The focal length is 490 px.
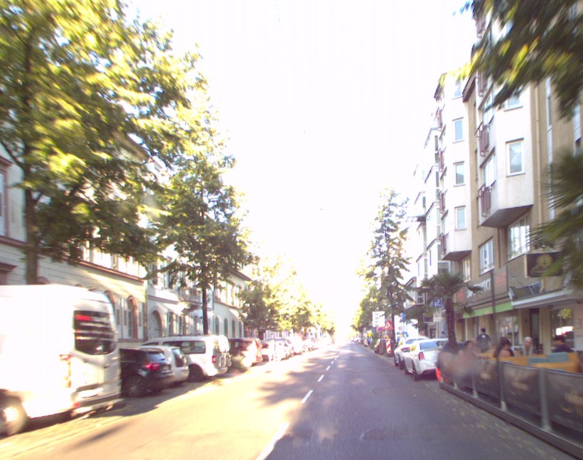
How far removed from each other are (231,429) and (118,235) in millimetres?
7436

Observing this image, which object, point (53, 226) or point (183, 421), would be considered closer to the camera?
point (183, 421)

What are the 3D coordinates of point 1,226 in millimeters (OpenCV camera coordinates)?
(-10112, 58, 18744)

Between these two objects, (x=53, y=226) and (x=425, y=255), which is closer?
(x=53, y=226)

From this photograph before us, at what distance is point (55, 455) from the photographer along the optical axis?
6.80m

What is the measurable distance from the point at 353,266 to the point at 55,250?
95.3ft

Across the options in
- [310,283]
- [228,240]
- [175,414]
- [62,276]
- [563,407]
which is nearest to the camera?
[563,407]

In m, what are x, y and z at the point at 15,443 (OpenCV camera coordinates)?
(-4.45, 3.43, 7.85)

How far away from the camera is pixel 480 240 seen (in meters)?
27.0

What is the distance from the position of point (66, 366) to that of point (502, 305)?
17.1m

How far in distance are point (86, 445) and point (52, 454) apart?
21.2 inches

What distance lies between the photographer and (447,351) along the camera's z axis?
14.3 meters

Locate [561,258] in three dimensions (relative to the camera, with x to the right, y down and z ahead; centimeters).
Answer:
(318, 31, 547)

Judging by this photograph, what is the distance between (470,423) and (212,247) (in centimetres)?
2163

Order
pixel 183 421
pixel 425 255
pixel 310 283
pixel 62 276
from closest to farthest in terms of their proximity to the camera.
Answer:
pixel 183 421, pixel 62 276, pixel 425 255, pixel 310 283

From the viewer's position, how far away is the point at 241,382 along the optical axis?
59.5ft

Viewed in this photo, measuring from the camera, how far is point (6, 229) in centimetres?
1897

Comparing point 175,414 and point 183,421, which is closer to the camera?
point 183,421

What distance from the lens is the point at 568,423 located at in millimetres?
5474

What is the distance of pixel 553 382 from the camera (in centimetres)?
595

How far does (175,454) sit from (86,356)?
3.38m

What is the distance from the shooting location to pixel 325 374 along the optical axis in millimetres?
20134

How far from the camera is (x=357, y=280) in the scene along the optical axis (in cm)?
4055
